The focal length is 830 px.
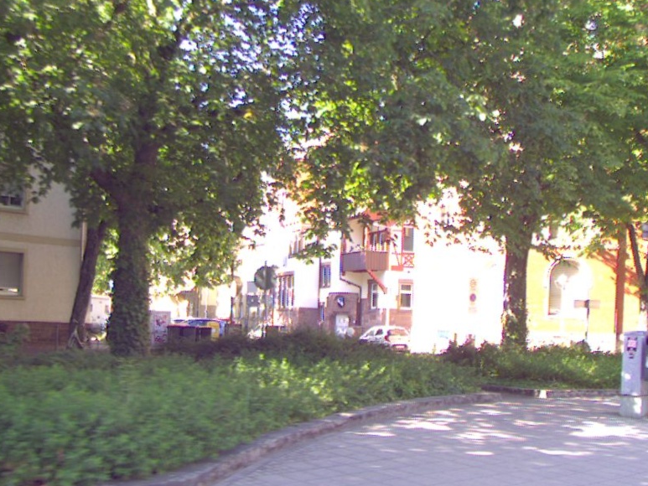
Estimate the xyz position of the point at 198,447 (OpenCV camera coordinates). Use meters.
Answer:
(-1.00, 1.56, 6.46)

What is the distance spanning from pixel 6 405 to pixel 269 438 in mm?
2756

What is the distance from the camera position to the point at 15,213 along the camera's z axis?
2907 cm

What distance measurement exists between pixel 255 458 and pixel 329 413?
8.67 ft

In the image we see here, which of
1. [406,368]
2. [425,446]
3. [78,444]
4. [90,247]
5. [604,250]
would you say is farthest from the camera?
[604,250]

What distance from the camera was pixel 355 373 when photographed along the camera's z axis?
12.2m

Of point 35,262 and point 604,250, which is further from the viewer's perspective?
point 604,250

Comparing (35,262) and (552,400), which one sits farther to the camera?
(35,262)

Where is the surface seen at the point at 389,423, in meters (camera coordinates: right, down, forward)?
(0.80, 2.16, 10.37)

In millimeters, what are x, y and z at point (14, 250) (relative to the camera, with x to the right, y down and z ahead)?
(-11195, 233, 29137)

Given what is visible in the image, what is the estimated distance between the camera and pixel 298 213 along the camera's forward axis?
20039mm

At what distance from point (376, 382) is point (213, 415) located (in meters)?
5.22

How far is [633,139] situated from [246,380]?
14460 mm

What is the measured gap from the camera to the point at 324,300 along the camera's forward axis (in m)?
63.1

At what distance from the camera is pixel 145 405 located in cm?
644

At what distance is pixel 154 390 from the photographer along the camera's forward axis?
23.2ft

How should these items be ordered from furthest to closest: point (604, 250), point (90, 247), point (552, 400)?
1. point (604, 250)
2. point (90, 247)
3. point (552, 400)

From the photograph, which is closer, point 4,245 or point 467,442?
point 467,442

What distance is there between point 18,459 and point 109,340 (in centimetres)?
925

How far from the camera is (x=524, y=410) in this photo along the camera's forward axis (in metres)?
12.8

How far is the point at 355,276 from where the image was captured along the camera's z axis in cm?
6134

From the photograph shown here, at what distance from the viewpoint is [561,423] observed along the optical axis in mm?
11588

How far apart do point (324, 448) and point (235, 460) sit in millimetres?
1506
